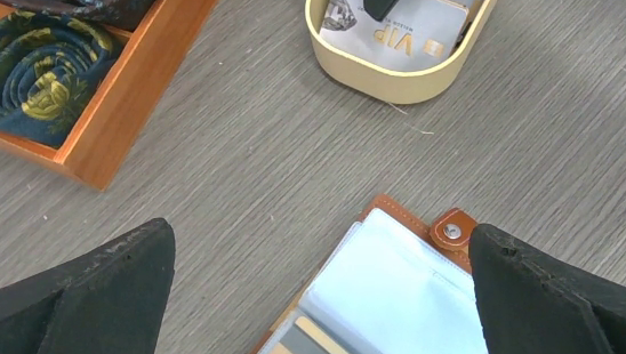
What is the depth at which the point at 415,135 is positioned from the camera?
1.013 ft

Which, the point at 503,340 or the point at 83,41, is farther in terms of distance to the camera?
the point at 83,41

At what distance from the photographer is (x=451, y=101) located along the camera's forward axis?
0.31m

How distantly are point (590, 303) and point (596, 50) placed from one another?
290 millimetres

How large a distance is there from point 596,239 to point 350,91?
172mm

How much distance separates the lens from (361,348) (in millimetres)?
257

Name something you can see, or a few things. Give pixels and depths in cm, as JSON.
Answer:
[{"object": "orange compartment box", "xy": [144, 93], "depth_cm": 32.3}, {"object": "card holder", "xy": [364, 350], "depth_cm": 25.7}, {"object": "bench", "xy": [222, 161], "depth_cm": 31.9}, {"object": "beige oval tray", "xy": [378, 80], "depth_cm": 28.7}, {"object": "credit cards", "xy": [406, 26], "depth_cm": 31.8}]

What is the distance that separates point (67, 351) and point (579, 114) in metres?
0.31

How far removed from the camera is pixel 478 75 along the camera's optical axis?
319 millimetres

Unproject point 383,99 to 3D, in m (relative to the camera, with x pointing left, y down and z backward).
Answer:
(-0.044, -0.048, -0.306)

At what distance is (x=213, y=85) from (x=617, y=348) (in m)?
0.30

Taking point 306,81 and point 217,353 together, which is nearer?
point 217,353

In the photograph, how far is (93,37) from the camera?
0.31m

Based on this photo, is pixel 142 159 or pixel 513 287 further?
pixel 142 159

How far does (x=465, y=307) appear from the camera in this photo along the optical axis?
255mm

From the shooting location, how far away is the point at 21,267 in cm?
30.9

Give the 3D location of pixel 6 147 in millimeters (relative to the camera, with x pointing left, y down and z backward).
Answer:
(186, -18, -304)

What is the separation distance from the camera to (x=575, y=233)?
0.28 meters
